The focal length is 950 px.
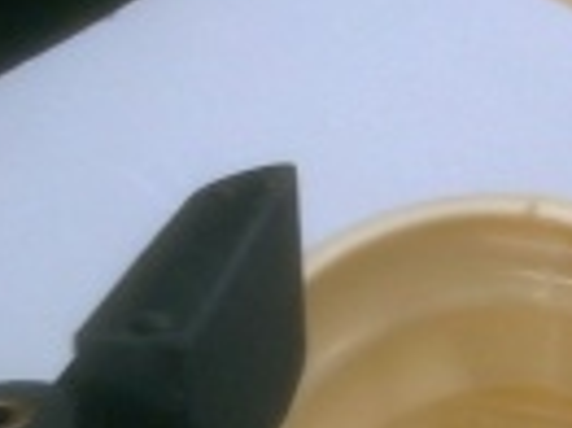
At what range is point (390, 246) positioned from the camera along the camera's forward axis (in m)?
0.170

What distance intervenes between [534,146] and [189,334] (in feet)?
0.828

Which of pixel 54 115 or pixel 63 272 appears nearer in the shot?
pixel 63 272

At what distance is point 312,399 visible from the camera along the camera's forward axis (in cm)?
18.6

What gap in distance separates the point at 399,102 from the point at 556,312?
16.5cm

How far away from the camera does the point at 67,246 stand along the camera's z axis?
32.3cm

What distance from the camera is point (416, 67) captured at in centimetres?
34.6

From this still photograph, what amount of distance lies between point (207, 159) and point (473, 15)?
116 millimetres

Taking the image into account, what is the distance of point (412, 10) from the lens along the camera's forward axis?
36.8 cm

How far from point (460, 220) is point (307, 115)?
17.6 cm

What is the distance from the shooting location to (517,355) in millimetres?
197

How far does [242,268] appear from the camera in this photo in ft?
0.270

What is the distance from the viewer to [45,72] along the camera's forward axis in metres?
0.390

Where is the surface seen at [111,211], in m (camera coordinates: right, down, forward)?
(-0.055, -0.001, 0.330)

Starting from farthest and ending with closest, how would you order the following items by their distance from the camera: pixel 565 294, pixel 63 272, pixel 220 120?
1. pixel 220 120
2. pixel 63 272
3. pixel 565 294

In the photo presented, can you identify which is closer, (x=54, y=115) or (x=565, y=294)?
(x=565, y=294)

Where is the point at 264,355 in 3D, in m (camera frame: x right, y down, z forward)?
(-0.001, 0.013, 0.089)

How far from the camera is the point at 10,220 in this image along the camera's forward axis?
33.8cm

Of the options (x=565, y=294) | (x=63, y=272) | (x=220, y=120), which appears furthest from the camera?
(x=220, y=120)

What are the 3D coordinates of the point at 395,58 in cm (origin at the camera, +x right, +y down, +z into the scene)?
(4.1, -5.8, 35.1)

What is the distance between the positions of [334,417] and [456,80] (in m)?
0.174

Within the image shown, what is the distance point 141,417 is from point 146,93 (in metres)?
0.303

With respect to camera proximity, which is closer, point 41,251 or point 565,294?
point 565,294
